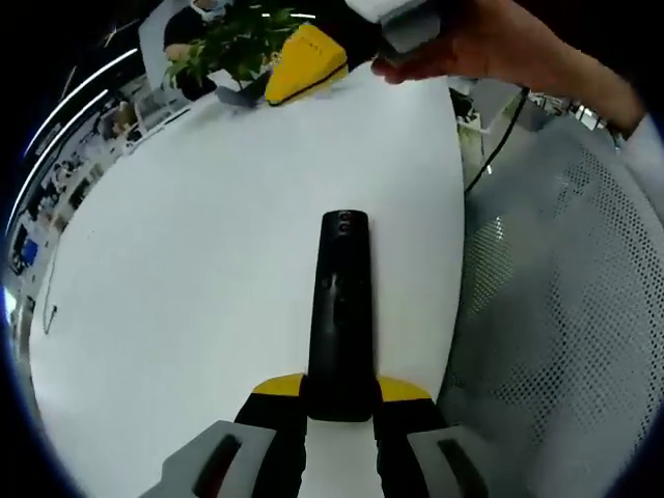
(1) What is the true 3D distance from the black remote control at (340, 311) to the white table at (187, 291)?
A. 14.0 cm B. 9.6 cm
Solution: A
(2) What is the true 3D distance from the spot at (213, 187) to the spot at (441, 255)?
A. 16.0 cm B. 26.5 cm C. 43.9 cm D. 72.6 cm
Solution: B
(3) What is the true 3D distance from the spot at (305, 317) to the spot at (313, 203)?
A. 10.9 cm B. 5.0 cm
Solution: A
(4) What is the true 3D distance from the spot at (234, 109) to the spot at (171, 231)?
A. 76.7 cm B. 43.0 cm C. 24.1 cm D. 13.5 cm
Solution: B
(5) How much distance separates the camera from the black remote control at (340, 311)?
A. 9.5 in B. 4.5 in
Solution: B
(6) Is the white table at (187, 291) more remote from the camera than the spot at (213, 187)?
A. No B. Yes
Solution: A
